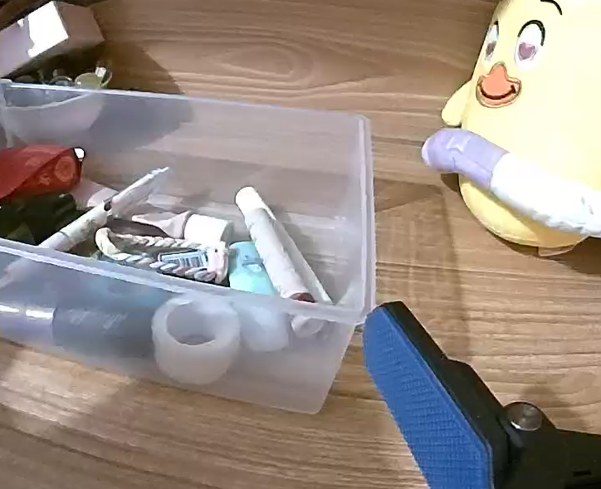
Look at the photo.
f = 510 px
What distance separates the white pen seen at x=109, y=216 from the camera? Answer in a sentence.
It's about 28.2 cm away.
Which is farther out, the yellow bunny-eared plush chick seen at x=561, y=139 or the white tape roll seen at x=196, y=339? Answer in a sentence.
The yellow bunny-eared plush chick is farther.
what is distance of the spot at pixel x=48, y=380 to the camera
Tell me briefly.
22.0 cm from the camera.
